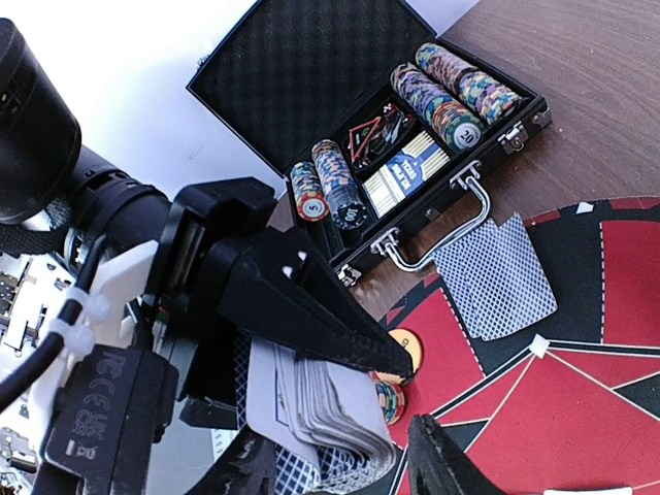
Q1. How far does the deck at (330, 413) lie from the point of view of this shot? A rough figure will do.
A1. The depth is 0.09 meters.

